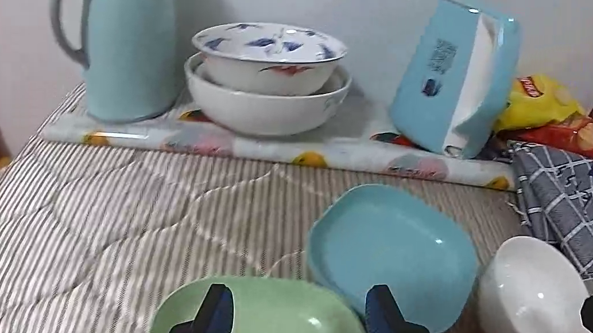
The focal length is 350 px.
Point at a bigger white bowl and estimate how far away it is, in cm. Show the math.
Pixel: (255, 114)
Edge pixels: (190, 91), (339, 105)
Apparent span = sqrt((339 - 190)**2 + (105 - 91)**2) = 150 px
Real span ~ 16.0 cm
Distance from the camera = focal length * real span / apparent span = 350 * 16.0 / 150 = 37.3 cm
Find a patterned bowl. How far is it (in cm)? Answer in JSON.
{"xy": [268, 70], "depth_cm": 32.5}
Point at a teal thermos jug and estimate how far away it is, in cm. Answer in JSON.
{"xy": [127, 55], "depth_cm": 34.0}
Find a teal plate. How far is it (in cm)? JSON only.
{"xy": [376, 236], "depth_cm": 32.1}
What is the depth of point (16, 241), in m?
0.255
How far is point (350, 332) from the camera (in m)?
0.225
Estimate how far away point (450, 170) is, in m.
0.389
